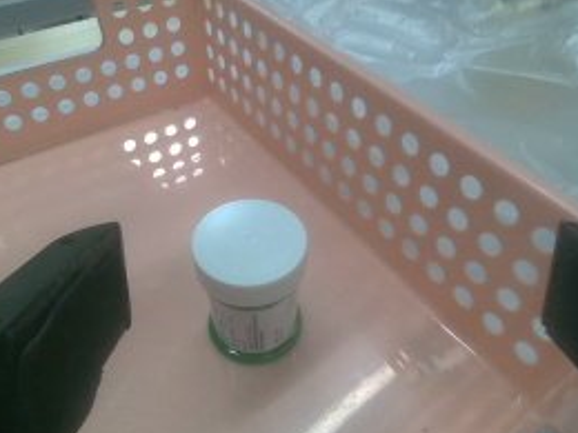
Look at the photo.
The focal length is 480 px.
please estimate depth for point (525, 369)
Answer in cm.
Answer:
18.0 cm
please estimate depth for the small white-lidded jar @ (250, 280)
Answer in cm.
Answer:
15.8 cm
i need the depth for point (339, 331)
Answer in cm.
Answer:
20.6 cm
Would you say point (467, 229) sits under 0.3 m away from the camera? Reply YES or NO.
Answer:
YES
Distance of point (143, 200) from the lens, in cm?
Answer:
25.9 cm
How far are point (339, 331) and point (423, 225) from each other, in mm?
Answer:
57 mm
